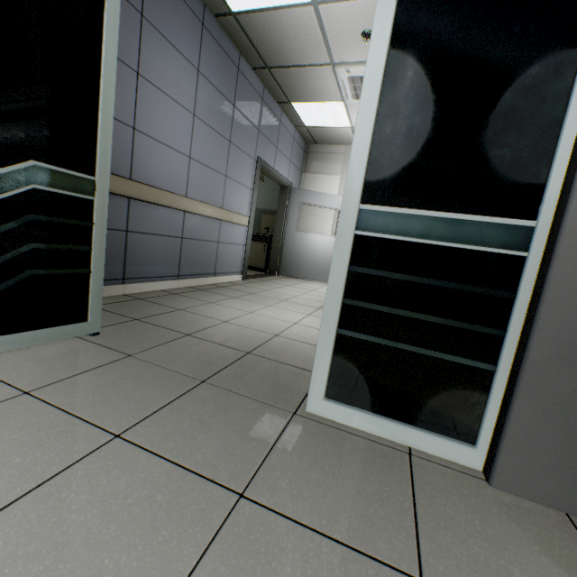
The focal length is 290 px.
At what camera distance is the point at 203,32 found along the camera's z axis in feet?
11.0

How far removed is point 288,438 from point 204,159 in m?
3.65

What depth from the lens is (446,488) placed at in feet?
3.33

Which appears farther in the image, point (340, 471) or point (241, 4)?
point (241, 4)

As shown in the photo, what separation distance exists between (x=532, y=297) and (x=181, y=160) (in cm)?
355

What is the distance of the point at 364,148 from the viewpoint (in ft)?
3.85

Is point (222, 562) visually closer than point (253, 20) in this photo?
Yes

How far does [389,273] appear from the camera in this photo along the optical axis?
1201 millimetres

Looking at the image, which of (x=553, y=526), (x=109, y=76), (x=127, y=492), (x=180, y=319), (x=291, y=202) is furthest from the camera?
(x=291, y=202)

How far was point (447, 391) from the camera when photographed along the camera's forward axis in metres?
1.17

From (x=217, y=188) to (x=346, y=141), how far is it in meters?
3.94

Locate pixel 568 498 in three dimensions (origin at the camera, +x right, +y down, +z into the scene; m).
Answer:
(0.95, 0.71, 0.98)

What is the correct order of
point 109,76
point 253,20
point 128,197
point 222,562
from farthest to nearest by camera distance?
point 253,20
point 128,197
point 109,76
point 222,562

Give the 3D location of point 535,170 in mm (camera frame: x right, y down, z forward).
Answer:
(870, -415, 1018)

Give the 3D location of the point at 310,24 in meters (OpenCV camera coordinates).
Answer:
(0.26, -3.05, 3.34)

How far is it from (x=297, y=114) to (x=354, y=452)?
20.1 feet

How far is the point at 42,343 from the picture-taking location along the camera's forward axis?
1622 millimetres

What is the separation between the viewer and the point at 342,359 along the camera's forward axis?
1.31 m

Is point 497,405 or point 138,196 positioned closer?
point 497,405

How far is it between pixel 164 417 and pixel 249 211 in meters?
4.41

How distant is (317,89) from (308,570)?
18.3 feet

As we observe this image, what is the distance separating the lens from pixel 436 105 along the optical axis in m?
1.10

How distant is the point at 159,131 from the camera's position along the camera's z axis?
9.95ft
